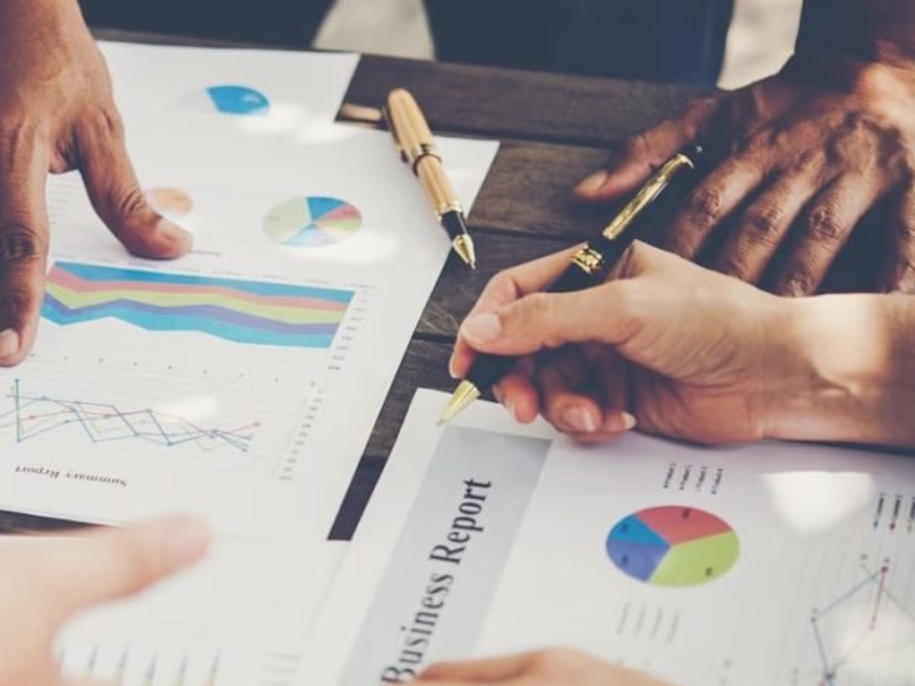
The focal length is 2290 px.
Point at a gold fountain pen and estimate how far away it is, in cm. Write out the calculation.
Pixel: (580, 272)
Edge pixels: (439, 424), (698, 148)
Size in pixels = √((698 − 439)² + (424 − 148)²) = 378 px
Physical size ≈ 14.2 cm
Depth = focal length × physical size / size in pixels = 2290 × 14.2 / 378 = 86.0 cm
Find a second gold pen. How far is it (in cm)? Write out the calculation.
Pixel: (428, 168)
Edge pixels: (391, 92), (472, 266)
Size in pixels = √((472 − 391)² + (266 − 92)²) = 192 px
Physical size ≈ 8.0 cm
Depth = focal length × physical size / size in pixels = 2290 × 8.0 / 192 = 95.4 cm
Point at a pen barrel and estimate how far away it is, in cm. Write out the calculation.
Pixel: (561, 285)
Edge pixels: (472, 384), (616, 242)
Size in pixels = √((616 − 472)² + (384 − 242)²) = 202 px
Physical size ≈ 7.3 cm
Depth = focal length × physical size / size in pixels = 2290 × 7.3 / 202 = 82.8 cm
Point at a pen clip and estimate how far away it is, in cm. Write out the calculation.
Pixel: (647, 195)
Edge pixels: (607, 238), (686, 155)
Size in pixels = √((686 − 607)² + (238 − 155)²) = 115 px
Physical size ≈ 4.5 cm
Depth = focal length × physical size / size in pixels = 2290 × 4.5 / 115 = 89.6 cm
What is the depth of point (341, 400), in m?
0.854
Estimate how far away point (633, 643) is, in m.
0.752
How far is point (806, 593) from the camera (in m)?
0.760
